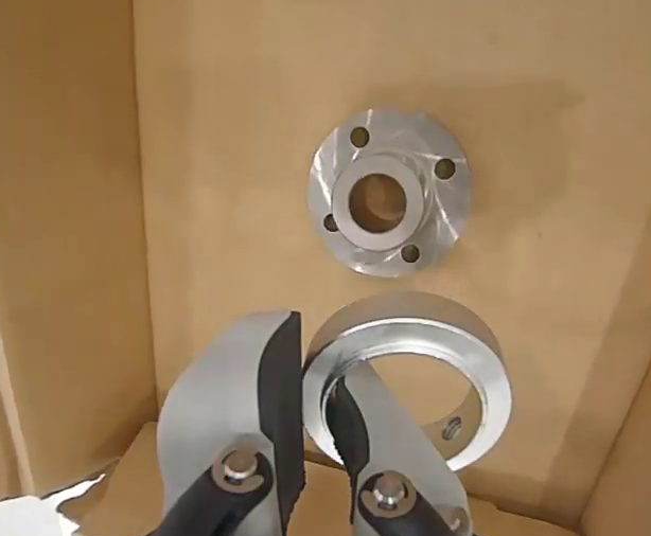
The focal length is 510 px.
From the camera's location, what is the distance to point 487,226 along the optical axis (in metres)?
0.177

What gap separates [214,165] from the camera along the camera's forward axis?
0.660 ft

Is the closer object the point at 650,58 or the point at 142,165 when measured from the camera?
the point at 650,58

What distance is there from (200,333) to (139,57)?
109 mm

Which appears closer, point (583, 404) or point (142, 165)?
point (583, 404)

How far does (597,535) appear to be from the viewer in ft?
0.585

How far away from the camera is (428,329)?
107 millimetres

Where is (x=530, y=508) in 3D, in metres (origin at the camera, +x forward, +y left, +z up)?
(0.197, -0.086, -0.099)

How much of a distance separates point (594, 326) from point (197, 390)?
0.458 feet

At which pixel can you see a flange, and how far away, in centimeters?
(389, 208), 17.8 centimeters

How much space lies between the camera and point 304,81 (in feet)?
0.601

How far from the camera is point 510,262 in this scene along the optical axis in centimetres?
17.7

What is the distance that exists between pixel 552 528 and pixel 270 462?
158 millimetres

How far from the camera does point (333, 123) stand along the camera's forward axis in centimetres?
18.4

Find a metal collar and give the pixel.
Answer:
(411, 392)

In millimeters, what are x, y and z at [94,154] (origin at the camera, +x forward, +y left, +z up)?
(194, 85, 42)

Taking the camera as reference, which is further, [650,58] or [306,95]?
[306,95]

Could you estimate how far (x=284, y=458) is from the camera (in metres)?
0.097

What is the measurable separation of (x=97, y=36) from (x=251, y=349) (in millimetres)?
143
